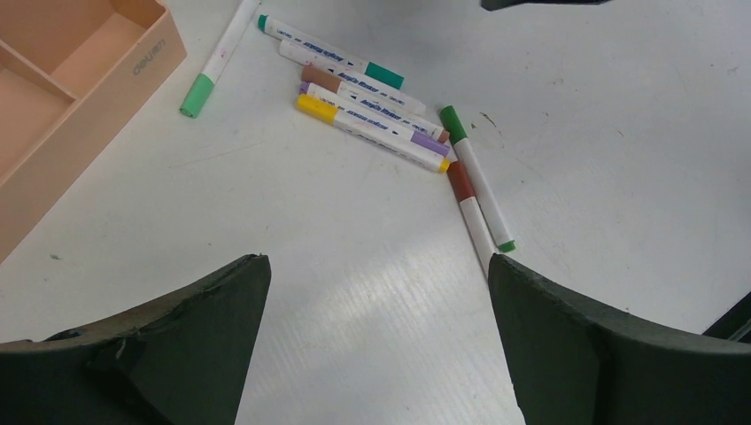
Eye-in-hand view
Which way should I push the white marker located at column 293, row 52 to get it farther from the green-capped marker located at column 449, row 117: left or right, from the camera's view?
Left
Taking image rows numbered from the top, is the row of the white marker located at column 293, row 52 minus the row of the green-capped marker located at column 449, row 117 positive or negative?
Negative
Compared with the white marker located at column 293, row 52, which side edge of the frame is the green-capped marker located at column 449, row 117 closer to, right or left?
Right
